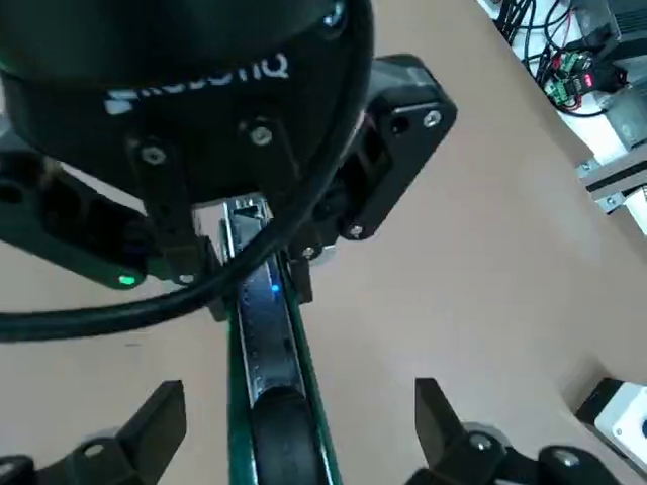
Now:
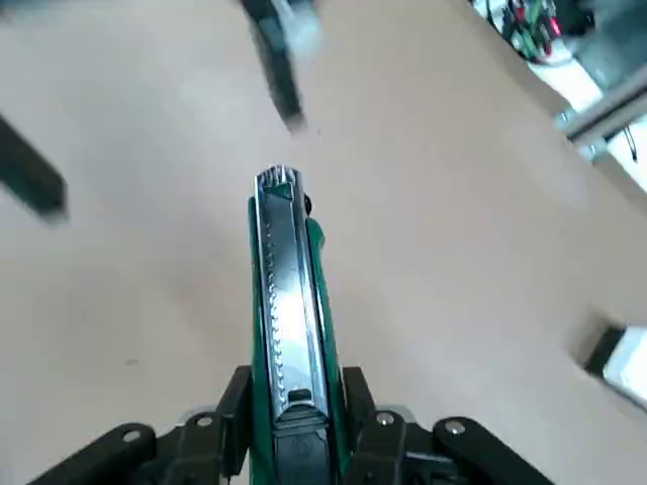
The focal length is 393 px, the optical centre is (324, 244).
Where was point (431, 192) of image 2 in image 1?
[448, 221]
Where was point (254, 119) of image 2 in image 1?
hidden
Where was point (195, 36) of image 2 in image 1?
hidden
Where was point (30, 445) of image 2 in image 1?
[21, 413]
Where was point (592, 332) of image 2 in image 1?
[587, 382]
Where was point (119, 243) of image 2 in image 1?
hidden
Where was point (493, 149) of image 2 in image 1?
[514, 188]
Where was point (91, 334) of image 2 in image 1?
hidden
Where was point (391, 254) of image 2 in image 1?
[402, 276]
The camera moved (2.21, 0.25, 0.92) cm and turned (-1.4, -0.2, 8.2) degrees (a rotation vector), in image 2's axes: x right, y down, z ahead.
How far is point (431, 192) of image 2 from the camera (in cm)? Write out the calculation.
Same point in image 1: (448, 221)
Lens distortion: small
Corrected for the turn = (448, 221) rotated by (1.4, 0.2, -8.2) degrees = (445, 194)
Disparity in x = 445 - 431 = 14 px
Pixels from centre = 445 - 324 = 121 px
Depth = (focal length * move right - pixels from centre * move ahead) / disparity = (393 * 2.21 - 121 * 0.92) / 14 = (868.53 - 111.32) / 14 = 757.21 / 14 = 54.1 cm
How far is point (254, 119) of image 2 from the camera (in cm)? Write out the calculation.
Same point in image 1: hidden, so can't triangulate
Depth: about 55.6 cm
